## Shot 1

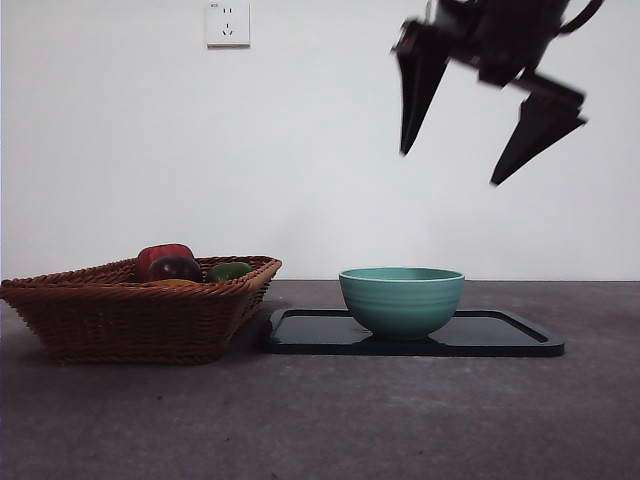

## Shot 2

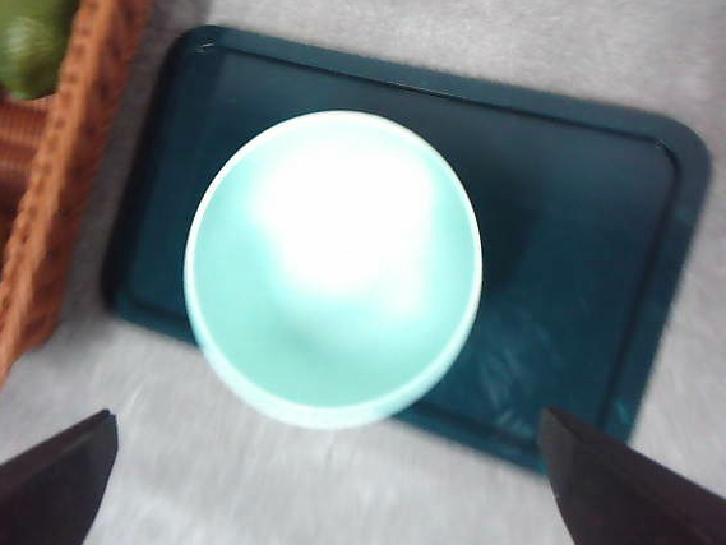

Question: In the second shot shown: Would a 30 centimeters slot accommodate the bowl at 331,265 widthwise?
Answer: Yes.

